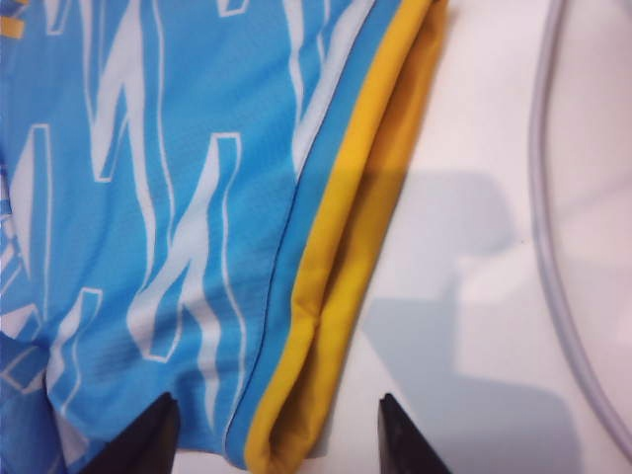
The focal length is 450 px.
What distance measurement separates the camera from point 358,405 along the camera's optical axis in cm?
14.9

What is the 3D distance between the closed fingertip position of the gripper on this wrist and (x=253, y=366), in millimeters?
60

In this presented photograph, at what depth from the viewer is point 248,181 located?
0.168 meters

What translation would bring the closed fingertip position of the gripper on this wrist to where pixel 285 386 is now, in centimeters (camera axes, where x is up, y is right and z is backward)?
(-1.2, -0.3, -4.9)

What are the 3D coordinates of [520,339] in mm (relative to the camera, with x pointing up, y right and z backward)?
(-30, 57, -129)

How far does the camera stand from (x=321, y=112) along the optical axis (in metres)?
0.156

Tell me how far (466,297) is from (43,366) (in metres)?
0.188

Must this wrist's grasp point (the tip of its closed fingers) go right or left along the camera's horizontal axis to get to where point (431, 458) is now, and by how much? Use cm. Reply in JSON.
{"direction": "right", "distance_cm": 2.8}

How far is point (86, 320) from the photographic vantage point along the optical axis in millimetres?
202

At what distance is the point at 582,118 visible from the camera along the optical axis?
12.8 centimetres

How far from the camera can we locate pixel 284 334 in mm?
153

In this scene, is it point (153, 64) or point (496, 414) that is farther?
point (153, 64)

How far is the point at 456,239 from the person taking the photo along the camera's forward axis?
0.140 meters

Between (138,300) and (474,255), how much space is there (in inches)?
5.17

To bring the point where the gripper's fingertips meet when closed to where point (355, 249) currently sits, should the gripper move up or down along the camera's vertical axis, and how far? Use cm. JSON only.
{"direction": "up", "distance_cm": 3.3}

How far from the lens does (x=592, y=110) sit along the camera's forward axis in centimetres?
12.7

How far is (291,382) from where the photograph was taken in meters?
0.145

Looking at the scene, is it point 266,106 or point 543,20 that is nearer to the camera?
point 543,20

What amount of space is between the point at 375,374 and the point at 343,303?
0.083ft

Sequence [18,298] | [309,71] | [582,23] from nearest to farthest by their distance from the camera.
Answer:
[582,23] < [309,71] < [18,298]

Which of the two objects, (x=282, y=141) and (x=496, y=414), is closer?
(x=496, y=414)

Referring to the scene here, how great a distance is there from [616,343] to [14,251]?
273mm

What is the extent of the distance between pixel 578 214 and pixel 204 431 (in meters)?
0.144

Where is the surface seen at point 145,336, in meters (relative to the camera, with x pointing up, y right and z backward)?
(-0.039, -0.069, -0.176)

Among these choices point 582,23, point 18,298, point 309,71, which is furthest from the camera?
point 18,298

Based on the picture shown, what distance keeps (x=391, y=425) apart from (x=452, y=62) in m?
0.113

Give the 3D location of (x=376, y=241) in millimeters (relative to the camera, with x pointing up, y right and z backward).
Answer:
(-2, 18, -148)
